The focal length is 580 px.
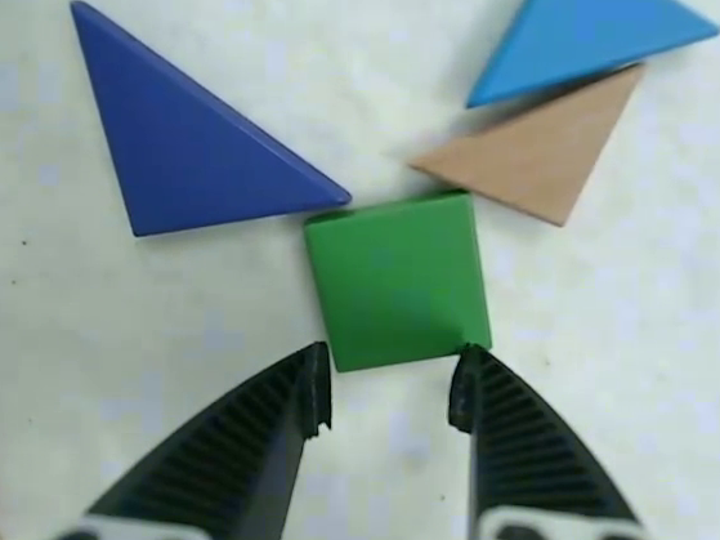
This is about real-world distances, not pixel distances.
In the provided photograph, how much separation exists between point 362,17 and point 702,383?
11.0cm

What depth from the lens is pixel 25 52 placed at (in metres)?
0.123

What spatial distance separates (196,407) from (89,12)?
9.1 cm

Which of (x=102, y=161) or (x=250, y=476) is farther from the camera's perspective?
(x=102, y=161)

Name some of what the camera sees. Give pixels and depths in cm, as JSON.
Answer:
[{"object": "light blue triangle", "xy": [587, 23], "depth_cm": 10.3}, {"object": "plain wooden triangle", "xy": [536, 152], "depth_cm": 11.2}, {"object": "dark blue triangle", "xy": [187, 133], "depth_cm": 11.7}, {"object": "green square", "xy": [397, 279], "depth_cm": 12.3}]

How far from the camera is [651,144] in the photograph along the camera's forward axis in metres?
0.118

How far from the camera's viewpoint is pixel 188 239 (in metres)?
0.133

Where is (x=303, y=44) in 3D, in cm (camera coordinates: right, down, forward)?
(-1.1, -4.6, 11.8)

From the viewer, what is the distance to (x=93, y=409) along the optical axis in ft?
0.489

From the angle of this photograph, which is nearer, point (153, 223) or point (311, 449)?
point (153, 223)

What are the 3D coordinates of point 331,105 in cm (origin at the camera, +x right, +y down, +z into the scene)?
(-0.6, -3.4, 12.1)

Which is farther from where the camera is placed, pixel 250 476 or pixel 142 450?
pixel 142 450

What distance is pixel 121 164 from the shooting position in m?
0.121

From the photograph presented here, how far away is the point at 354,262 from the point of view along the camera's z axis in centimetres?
12.2

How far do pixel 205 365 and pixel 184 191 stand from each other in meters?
0.045

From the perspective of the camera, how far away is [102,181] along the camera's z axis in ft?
0.426

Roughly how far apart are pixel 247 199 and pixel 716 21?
0.319 ft

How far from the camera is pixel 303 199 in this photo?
0.119 meters
